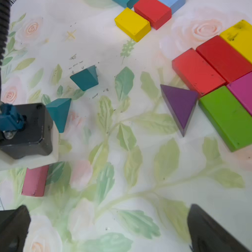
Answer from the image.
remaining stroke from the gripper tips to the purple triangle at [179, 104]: 10.2 cm.
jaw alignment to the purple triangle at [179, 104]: 7.6 cm to the right, 2.1 cm up.
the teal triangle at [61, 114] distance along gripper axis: 16.5 cm.
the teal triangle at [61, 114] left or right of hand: Left.
